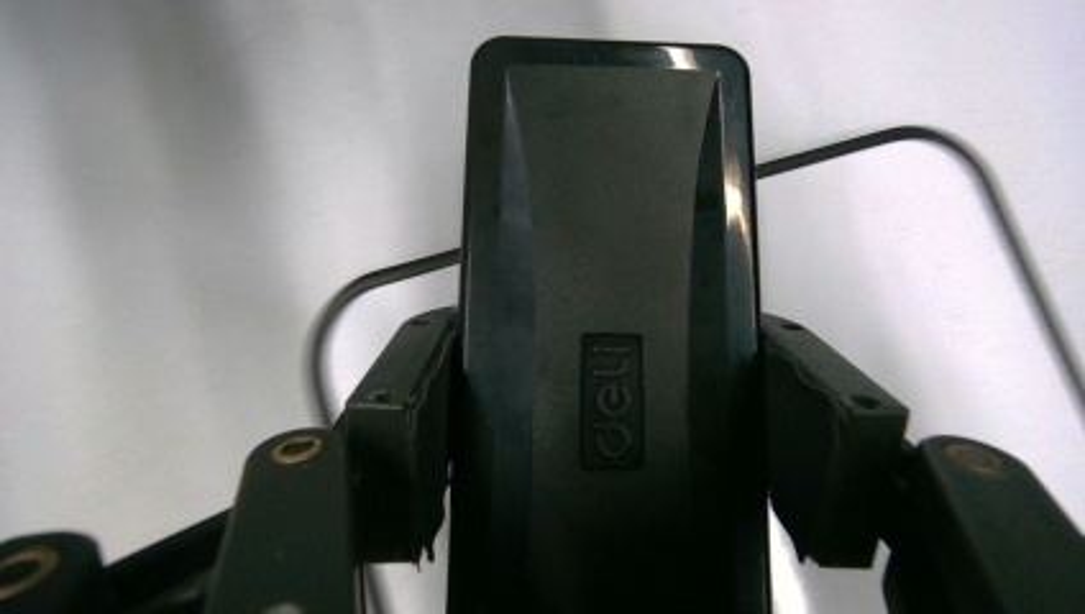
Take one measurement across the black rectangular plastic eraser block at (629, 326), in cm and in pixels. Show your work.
True span ≈ 4.2 cm
Opposite edges: (464, 326), (756, 326)
Span in pixels = 756 − 464 = 292 px
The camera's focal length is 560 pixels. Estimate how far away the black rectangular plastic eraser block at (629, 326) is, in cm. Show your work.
Depth = focal length × true span ÷ span in pixels = 560 × 4.2 ÷ 292 = 8.1 cm
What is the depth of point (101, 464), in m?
0.110
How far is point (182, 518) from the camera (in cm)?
10.9
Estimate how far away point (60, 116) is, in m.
0.120
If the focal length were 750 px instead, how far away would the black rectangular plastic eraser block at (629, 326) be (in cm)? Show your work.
Depth = focal length × true span ÷ span in pixels = 750 × 4.2 ÷ 292 = 10.8 cm
